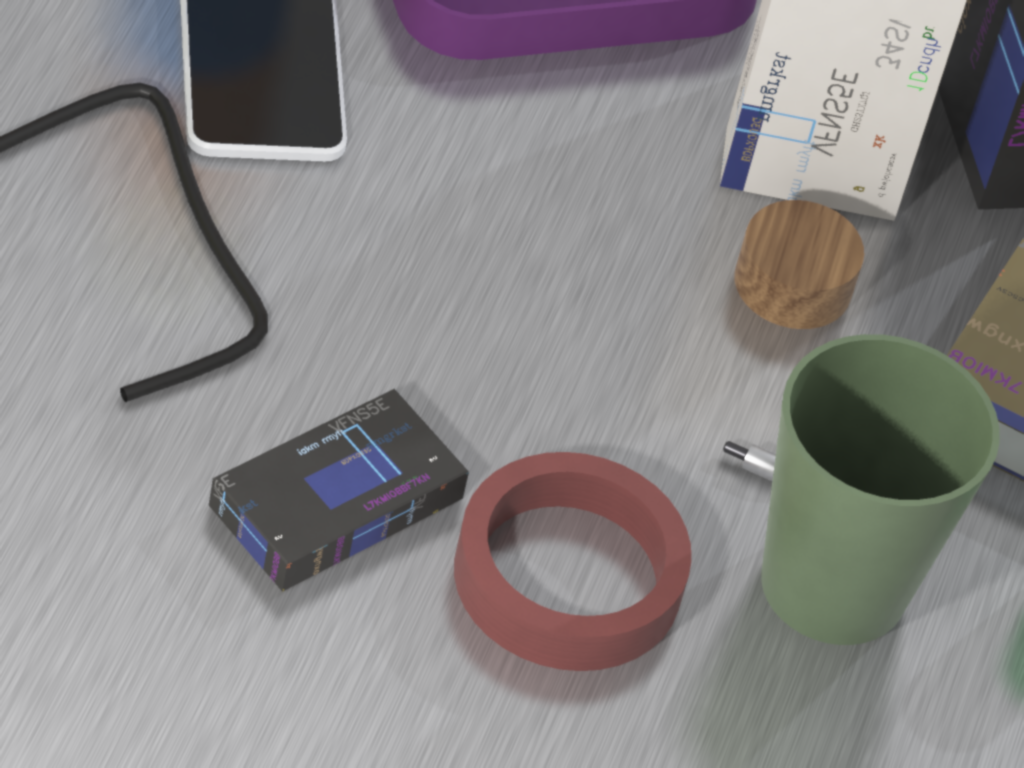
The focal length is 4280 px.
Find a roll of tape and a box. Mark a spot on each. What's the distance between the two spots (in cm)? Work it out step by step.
Roll of tape: at (551, 627), depth ≈ 176.1 cm
Box: at (338, 489), depth ≈ 179.5 cm
Gap across the image ≈ 10.5 cm
Depth gap = 179.5 - 176.1 = 3.4 cm
Total distance = √(gap across the image² + depth gap²) = √(10.5² + 3.4²) = 11.0 cm
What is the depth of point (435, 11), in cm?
198.0
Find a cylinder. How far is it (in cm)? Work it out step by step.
Position in the image: (799, 264)
Edges: (780, 325), (817, 203)
Apparent size = √((817 - 780)² + (325 - 203)²) = 127 px
Real size ≈ 6.0 cm
Distance = focal length × real size / apparent size = 4280 × 6.0 / 127 = 202.2 cm
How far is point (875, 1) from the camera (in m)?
1.87
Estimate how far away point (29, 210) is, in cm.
189.6
